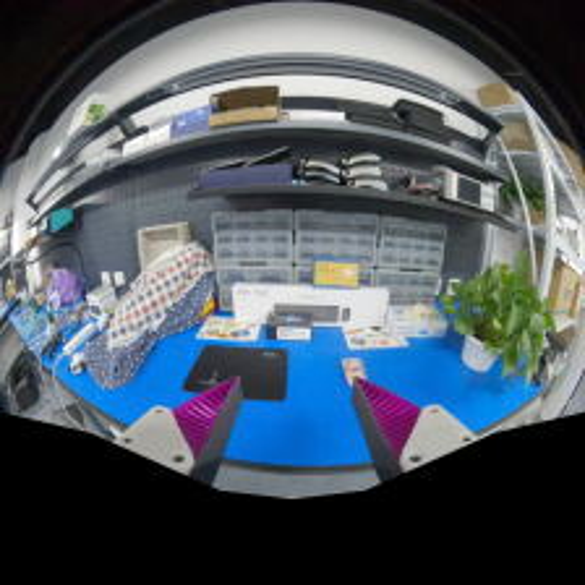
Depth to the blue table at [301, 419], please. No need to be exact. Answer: 43 centimeters, roughly.
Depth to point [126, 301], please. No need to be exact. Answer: 63 centimeters, roughly.
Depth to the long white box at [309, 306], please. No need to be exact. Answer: 77 centimeters, roughly.
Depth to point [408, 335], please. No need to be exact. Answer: 71 centimeters, roughly.
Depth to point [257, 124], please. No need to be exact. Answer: 56 centimeters, roughly.
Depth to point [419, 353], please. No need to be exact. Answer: 63 centimeters, roughly.
